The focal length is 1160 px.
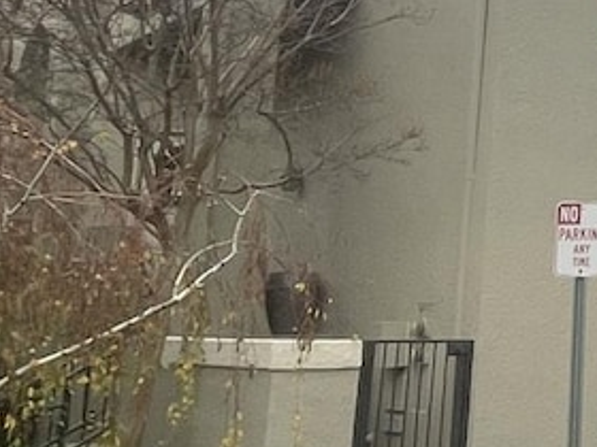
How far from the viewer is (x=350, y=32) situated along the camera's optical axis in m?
12.2

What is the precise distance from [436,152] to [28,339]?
5.19m

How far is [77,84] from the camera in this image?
37.1 feet

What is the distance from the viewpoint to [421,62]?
36.7 feet

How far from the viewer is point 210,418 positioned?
32.8ft

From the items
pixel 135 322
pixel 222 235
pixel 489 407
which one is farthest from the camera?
pixel 222 235

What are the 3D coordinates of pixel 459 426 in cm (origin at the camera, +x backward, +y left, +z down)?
(-972, -136, 173)

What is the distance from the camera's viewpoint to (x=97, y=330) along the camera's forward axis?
6.61 meters

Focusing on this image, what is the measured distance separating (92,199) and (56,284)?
675 mm

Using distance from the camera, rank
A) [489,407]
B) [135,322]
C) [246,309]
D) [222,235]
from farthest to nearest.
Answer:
[222,235], [489,407], [246,309], [135,322]

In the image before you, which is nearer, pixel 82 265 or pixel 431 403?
pixel 82 265

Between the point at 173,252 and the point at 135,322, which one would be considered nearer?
the point at 135,322

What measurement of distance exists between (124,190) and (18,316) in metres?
3.96

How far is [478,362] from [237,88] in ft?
11.1

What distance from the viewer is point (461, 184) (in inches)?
403

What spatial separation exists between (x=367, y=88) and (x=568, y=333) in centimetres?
344

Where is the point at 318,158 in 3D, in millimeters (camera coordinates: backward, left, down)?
(-12373, -221, -686)

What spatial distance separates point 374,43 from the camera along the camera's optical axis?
12.0 m

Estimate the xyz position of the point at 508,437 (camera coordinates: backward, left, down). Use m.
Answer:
(-9.78, -1.79, 1.84)

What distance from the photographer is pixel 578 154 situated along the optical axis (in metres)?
10.2

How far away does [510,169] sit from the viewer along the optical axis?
9914 millimetres

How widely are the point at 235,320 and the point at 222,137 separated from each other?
11.1ft
